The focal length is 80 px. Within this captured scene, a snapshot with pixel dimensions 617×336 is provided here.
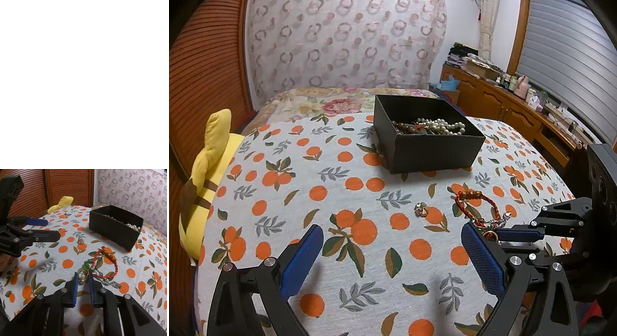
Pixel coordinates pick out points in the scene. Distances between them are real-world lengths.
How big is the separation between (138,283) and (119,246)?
0.097 metres

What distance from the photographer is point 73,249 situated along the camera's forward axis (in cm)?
17.2

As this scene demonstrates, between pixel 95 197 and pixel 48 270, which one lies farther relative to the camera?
pixel 95 197

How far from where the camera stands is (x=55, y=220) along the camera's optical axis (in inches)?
10.73

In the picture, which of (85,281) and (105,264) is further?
(105,264)

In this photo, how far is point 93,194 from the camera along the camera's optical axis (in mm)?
1721

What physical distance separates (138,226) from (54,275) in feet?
0.904

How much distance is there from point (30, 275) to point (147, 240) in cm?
34.0

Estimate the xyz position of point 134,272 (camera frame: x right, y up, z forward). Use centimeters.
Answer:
(10.4, -3.8, 13.2)

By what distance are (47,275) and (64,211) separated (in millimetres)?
309

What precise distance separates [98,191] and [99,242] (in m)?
2.276

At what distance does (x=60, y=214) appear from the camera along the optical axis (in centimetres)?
31.0

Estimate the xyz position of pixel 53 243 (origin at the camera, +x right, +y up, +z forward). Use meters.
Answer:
(-0.073, 0.022, 0.184)

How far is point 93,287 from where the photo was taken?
0.085 m

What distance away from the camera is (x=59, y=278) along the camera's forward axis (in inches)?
5.03

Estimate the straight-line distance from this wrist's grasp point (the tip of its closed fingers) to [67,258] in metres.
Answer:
0.054

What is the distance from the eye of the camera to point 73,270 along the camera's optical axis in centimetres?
13.7

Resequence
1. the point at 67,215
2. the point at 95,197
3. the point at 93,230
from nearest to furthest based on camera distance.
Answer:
the point at 93,230 < the point at 67,215 < the point at 95,197

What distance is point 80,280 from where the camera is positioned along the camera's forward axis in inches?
4.85

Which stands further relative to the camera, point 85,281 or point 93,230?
point 93,230

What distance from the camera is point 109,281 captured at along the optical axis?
0.122 meters

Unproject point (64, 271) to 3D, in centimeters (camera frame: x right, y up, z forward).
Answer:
(-3.5, -3.4, 13.7)

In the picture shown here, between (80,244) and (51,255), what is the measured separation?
0.070m

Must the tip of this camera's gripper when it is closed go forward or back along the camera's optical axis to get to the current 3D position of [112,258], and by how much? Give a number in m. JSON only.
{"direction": "forward", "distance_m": 0.022}

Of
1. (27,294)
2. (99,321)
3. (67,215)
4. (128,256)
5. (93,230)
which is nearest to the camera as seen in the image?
(99,321)

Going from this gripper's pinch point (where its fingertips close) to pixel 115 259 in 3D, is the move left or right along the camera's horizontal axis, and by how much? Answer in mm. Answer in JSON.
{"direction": "right", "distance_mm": 62}

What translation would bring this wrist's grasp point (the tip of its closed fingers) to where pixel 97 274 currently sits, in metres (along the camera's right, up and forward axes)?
(0.024, 0.004, 0.005)
